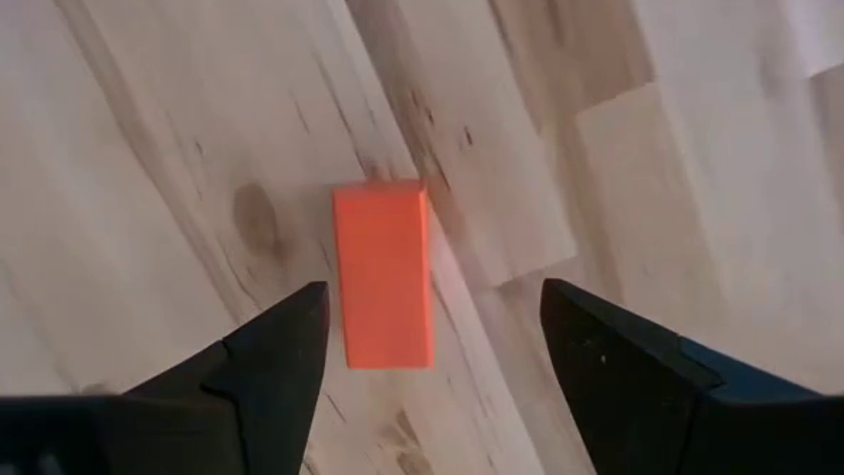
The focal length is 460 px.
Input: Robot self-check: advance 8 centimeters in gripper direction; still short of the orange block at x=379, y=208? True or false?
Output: False.
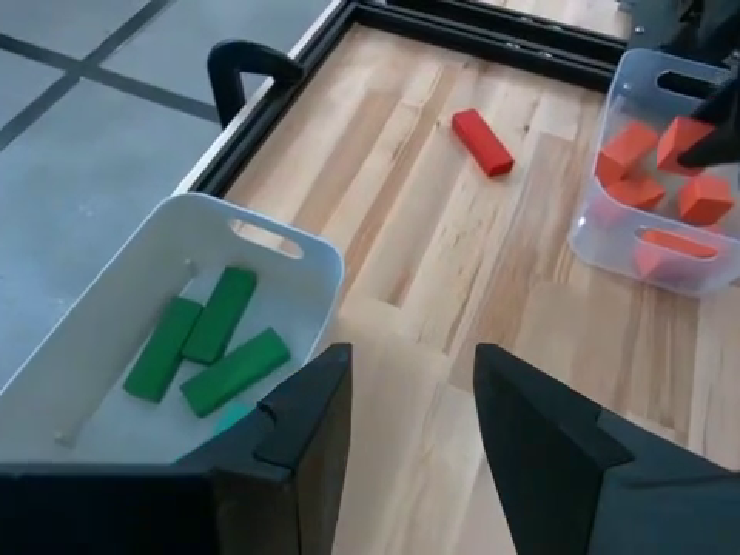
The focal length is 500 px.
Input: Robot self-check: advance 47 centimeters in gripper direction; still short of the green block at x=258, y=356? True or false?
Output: False.
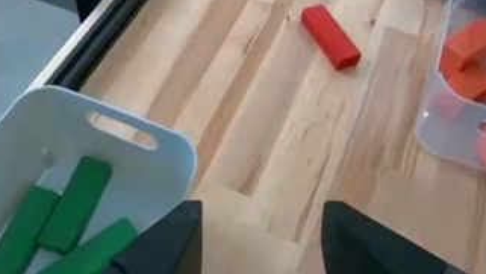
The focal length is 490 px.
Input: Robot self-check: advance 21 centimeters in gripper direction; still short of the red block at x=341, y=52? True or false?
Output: True.
